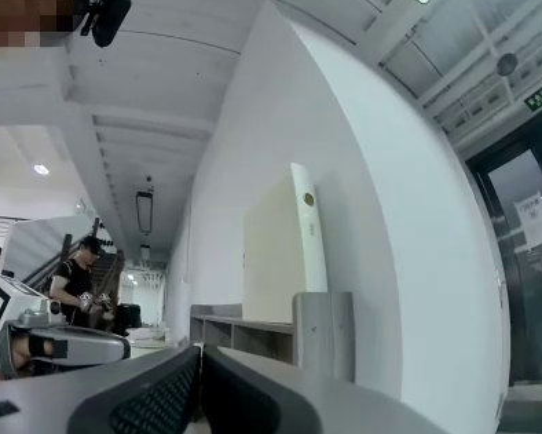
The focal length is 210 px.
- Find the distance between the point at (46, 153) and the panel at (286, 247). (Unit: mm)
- The distance is about 7874 millimeters.
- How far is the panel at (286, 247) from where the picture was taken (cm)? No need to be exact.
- Looks like 42 centimeters.
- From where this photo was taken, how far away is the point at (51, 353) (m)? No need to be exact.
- Looks like 0.10 meters.
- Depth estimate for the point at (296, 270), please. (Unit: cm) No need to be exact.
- Around 38 centimeters.
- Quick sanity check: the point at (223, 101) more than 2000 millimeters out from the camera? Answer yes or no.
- no
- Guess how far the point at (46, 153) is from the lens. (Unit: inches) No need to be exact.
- Roughly 155 inches.
